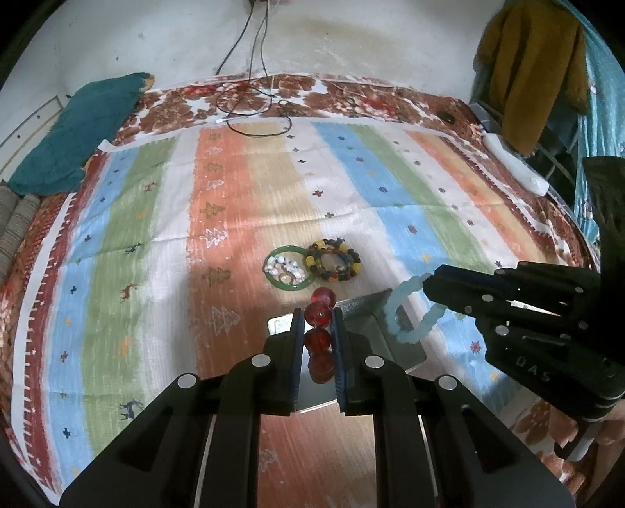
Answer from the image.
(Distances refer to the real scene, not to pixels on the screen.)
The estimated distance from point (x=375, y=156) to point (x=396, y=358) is 19 inches.
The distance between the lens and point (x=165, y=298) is 10 inches.
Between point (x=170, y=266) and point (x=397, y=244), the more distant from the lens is point (x=397, y=244).
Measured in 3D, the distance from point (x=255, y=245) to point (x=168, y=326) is 7 inches.
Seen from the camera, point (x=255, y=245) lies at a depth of 13 inches.
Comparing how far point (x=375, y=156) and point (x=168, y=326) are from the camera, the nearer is point (x=168, y=326).
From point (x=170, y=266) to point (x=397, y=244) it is 14 inches.
